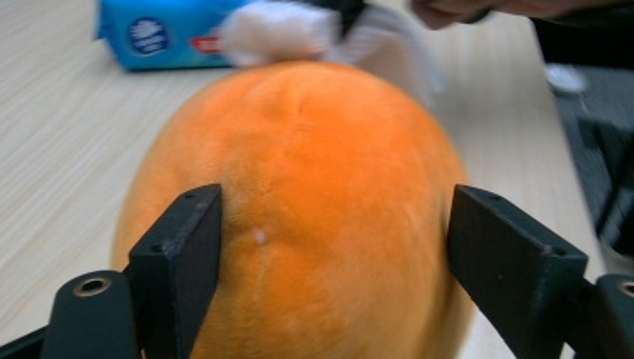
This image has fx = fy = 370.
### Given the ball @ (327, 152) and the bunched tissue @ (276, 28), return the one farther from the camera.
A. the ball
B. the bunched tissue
B

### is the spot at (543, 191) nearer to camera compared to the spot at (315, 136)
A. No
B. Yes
A

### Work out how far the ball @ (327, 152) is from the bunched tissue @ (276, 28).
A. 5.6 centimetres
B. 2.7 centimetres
A

